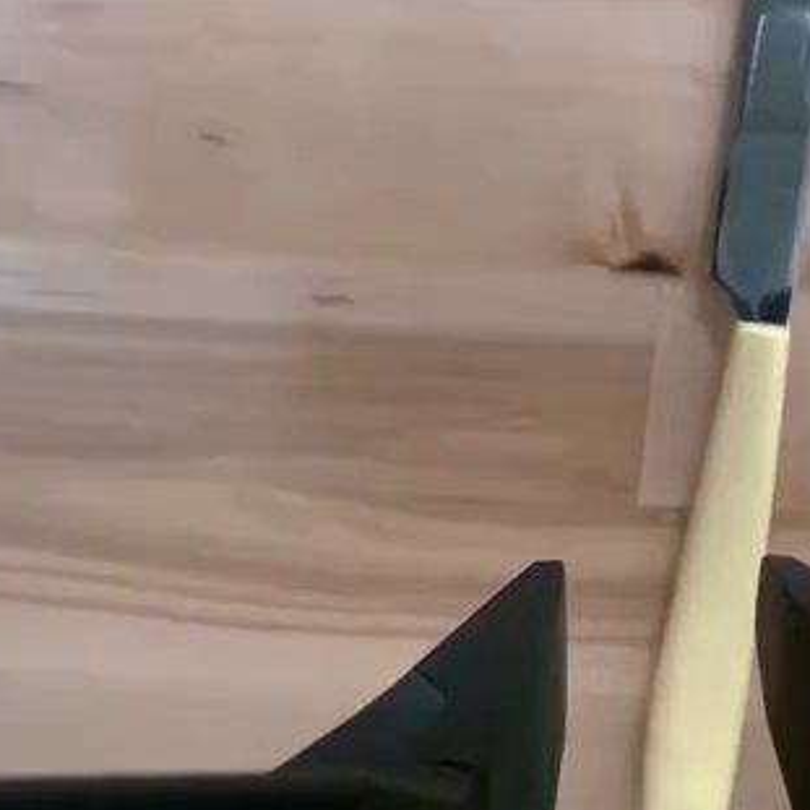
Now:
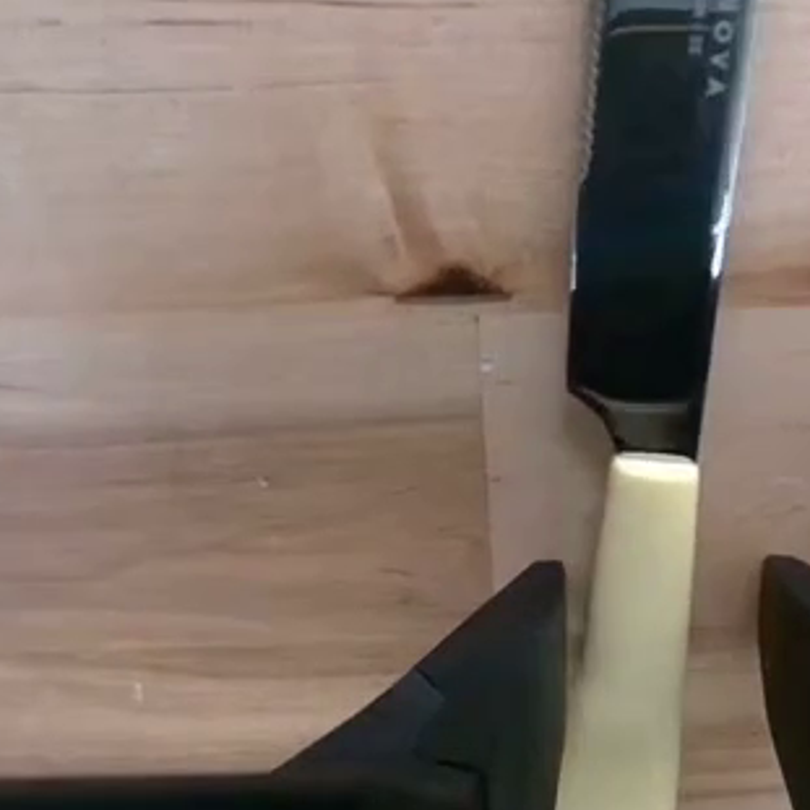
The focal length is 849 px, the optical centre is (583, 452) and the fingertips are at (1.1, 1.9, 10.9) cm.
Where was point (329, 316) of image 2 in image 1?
[569, 275]
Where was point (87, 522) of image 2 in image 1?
[391, 397]
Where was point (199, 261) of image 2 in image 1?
[498, 233]
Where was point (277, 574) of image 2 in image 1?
[509, 446]
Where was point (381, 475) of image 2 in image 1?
[586, 382]
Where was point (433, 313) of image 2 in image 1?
[633, 281]
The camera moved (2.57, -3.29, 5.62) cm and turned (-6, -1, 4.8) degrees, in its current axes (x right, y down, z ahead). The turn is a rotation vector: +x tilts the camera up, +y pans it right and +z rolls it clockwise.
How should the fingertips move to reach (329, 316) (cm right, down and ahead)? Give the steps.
Match in image 1: (569, 275)
Lens distortion: small
With the camera's turn undone = (569, 275) rotated by (6, 1, -4.8) degrees = (565, 181)
Parallax in x = 565 - 329 = 236 px
Pixels from centre = 565 - 583 = -18 px
Depth = (focal length * move right - pixels from centre * move ahead) / parallax = (849 * 2.57 - (-18) * 5.62) / 236 = (2181.93 - (-101.16)) / 236 = 2283.09 / 236 = 9.7 cm
Right of the camera = (x - centre x) * depth / focal length = (329 - 583) * 9.7 / 849 = -2.9 cm
Down from the camera = (y - centre y) * depth / focal length = (316 - 452) * 9.7 / 849 = -1.6 cm
Offset = (right, down, depth) - fingertips = (-2.9, -1.6, 9.7) - (1.1, 1.9, 10.9) = (-4.0, -3.5, -1.2) cm
Between the fingers? no
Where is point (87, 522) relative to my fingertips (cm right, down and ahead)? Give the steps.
Match in image 1: (391, 397)
Lens distortion: small
With the camera's turn undone = (391, 397) rotated by (6, 1, -4.8) degrees = (397, 323)
Parallax in x = 397 - 87 = 310 px
Pixels from centre = 397 - 583 = -186 px
Depth = (focal length * move right - pixels from centre * move ahead) / parallax = (849 * 2.57 - (-186) * 5.62) / 310 = (2181.93 - (-1045.32)) / 310 = 3227.25 / 310 = 10.4 cm
Right of the camera = (x - centre x) * depth / focal length = (87 - 583) * 10.4 / 849 = -6.1 cm
Down from the camera = (y - centre y) * depth / focal length = (522 - 452) * 10.4 / 849 = 0.9 cm
Offset = (right, down, depth) - fingertips = (-6.1, 0.9, 10.4) - (1.1, 1.9, 10.9) = (-7.2, -1.0, -0.5) cm
Between the fingers? no
